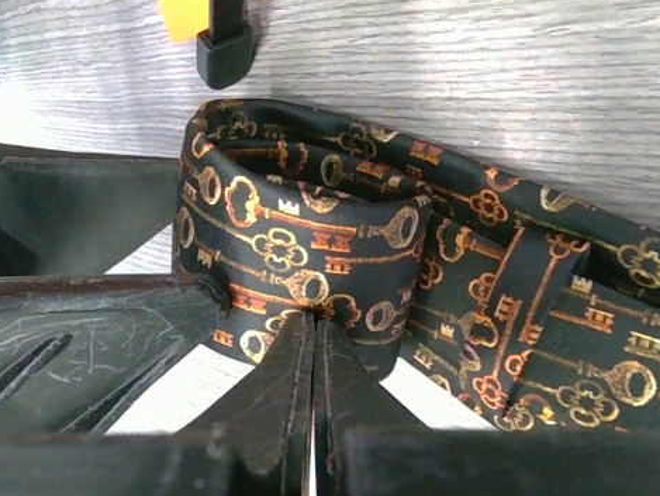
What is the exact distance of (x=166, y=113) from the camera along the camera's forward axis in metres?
0.222

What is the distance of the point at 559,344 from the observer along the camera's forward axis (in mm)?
135

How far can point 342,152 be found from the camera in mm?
160

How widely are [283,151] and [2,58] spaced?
0.209 m

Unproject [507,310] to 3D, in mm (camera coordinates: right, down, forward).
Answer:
(38, 14, 131)

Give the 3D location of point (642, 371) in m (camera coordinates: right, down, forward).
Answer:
(0.065, 0.026, 0.126)

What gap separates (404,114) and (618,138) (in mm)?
53

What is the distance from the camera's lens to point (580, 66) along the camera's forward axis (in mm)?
128

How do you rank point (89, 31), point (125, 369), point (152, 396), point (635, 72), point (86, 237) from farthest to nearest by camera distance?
point (152, 396), point (89, 31), point (86, 237), point (125, 369), point (635, 72)

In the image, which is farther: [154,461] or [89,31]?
[89,31]

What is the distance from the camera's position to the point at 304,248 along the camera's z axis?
0.446 feet

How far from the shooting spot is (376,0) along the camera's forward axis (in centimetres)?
15.4

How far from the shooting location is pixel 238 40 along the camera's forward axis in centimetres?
17.3

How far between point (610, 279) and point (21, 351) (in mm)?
129

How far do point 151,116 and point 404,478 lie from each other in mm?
217

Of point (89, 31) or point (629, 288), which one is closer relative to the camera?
point (629, 288)

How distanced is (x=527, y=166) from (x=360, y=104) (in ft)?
0.160

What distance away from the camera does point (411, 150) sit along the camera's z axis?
0.154m

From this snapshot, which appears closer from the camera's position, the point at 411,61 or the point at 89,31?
the point at 411,61

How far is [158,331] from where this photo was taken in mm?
140

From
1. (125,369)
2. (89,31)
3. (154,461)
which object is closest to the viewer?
(154,461)

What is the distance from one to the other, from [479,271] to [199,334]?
68 millimetres

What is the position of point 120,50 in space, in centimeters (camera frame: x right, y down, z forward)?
(-7.9, -7.4, 22.9)
